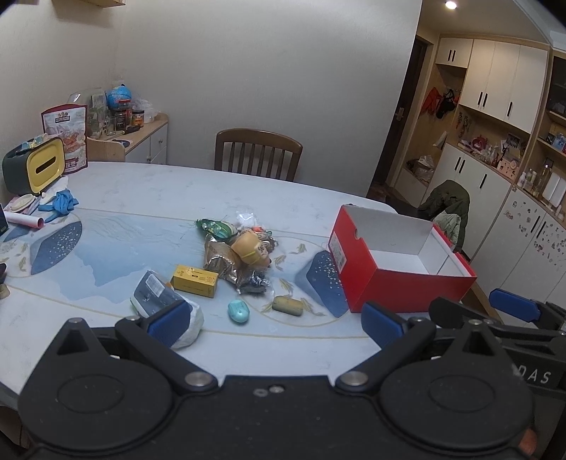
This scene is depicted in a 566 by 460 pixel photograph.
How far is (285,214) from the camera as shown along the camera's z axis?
0.696 meters

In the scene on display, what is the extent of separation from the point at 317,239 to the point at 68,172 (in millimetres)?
823

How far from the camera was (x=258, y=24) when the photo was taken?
1.015 meters

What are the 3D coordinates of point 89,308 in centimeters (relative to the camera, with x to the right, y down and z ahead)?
(-30.3, 10.8, 33.4)

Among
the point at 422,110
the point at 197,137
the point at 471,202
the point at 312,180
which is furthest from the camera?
the point at 422,110

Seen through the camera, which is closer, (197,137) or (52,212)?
(52,212)

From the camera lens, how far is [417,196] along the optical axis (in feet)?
9.095

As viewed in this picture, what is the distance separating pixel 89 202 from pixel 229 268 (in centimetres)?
45.0

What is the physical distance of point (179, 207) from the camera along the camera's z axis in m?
0.623

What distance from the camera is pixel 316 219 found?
2.309ft

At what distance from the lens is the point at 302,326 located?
0.412 meters

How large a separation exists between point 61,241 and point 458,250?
1840mm

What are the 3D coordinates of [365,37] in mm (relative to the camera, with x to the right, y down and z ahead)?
(483, -1130, 1077)

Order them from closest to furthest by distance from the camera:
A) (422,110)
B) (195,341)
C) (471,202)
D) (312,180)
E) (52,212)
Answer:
(195,341), (52,212), (312,180), (471,202), (422,110)

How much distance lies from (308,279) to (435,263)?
34.9cm

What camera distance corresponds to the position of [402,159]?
3.022 metres

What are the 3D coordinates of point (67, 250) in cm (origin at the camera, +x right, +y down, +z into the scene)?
(-43.3, 1.9, 41.3)

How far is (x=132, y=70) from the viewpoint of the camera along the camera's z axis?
1.054m

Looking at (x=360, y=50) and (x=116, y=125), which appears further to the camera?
(x=360, y=50)

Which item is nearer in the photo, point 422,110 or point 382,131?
point 382,131

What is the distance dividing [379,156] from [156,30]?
152.5 centimetres

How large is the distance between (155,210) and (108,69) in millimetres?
1055

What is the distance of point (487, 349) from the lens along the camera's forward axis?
0.066 meters
